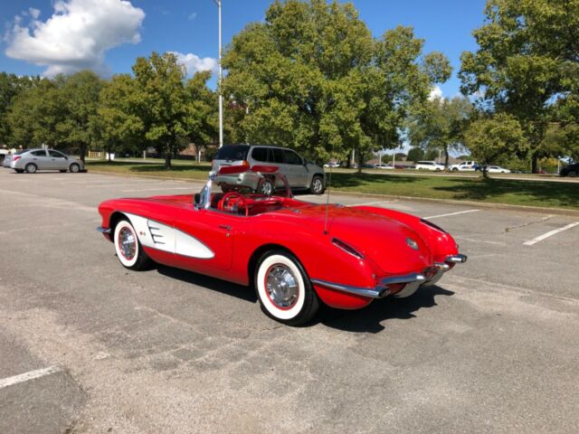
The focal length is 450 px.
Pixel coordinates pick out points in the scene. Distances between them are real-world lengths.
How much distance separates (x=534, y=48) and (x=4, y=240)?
1521 centimetres

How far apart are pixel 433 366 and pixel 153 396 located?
1.90 meters

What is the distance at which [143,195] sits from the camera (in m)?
14.4

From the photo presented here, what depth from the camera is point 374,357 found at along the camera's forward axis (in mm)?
3277

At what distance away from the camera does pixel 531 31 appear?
13.2 m

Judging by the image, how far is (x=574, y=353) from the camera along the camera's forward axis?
3.38 meters

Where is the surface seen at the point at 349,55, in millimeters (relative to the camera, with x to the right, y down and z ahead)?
(2607, -6997, 19297)

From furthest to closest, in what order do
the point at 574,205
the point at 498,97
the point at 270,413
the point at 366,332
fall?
the point at 498,97 → the point at 574,205 → the point at 366,332 → the point at 270,413

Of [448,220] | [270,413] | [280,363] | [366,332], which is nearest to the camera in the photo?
[270,413]

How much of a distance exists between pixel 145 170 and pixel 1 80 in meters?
42.0

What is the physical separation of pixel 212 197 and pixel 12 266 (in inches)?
116

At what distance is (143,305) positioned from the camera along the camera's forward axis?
4270mm

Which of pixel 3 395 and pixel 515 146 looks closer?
pixel 3 395

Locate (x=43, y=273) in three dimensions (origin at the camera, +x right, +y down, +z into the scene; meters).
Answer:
(-2.93, 0.67, 5.31)

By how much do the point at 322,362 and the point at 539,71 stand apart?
41.7 feet

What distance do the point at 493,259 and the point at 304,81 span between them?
13.2 meters

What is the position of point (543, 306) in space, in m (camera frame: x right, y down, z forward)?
(2.54, 0.90, 4.46)

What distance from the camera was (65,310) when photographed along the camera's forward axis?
410cm

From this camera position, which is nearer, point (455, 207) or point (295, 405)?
point (295, 405)

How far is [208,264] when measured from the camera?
431 cm

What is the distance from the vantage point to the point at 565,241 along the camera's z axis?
26.3 feet

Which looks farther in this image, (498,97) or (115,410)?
(498,97)

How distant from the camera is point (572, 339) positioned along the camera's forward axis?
12.0ft
